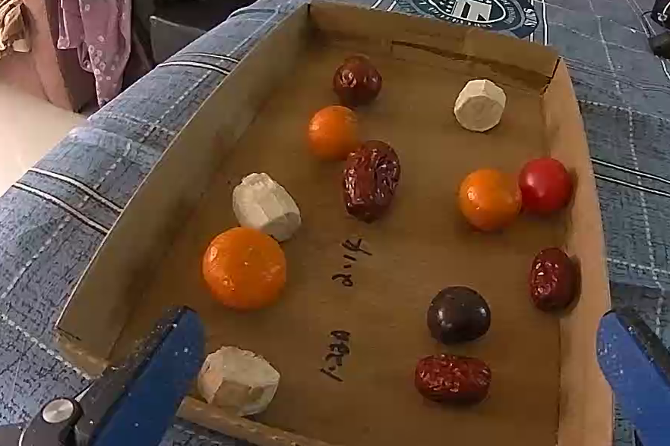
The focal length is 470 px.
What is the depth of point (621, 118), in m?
0.346
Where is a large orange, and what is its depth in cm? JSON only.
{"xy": [244, 268], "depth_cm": 17.6}
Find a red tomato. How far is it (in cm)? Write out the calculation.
Pixel: (546, 185)
Edge pixels: (540, 157), (552, 213)
Size in the image = √((552 - 540)² + (213 - 157)²) = 57 px
Real size ≈ 3.2 cm
Distance = focal length × real size / size in the image = 470 × 3.2 / 57 = 26.4 cm
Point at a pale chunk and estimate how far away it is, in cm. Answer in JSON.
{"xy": [238, 381], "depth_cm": 14.5}
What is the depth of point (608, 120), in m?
0.345
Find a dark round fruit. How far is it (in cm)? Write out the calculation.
Pixel: (459, 314)
Edge pixels: (426, 315), (491, 315)
Size in the image = 491 - 426 = 65 px
Real size ≈ 2.7 cm
Distance = focal length × real size / size in the image = 470 × 2.7 / 65 = 19.5 cm
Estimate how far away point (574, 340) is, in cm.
18.7
